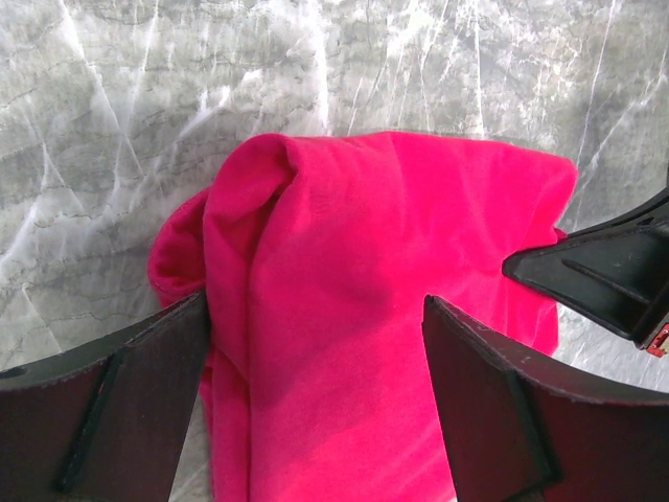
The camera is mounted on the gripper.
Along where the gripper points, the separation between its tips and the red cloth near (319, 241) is 0.7 inches.
